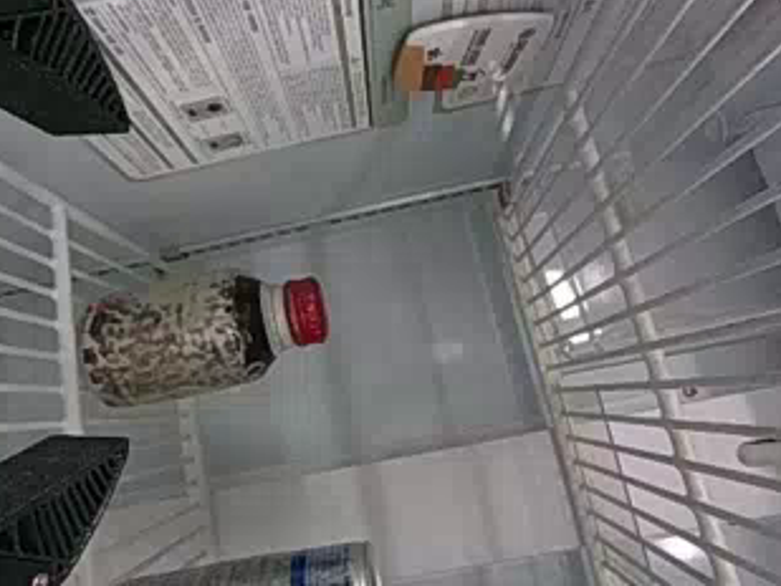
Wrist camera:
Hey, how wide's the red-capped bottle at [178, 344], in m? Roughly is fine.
Around 0.06 metres across.
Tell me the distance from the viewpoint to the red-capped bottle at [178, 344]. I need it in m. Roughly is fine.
About 0.28 metres.
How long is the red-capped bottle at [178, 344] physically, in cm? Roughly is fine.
around 13 centimetres
